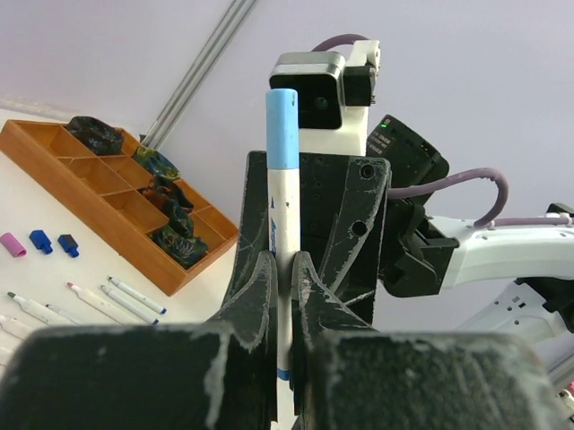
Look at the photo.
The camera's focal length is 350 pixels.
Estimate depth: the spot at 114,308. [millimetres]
About 416 mm.
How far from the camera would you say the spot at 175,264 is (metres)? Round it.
About 0.50 m.
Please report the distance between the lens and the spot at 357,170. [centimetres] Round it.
About 19 cm.
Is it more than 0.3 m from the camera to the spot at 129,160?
Yes.
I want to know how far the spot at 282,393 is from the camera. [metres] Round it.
About 0.51 m.
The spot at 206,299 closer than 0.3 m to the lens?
No.
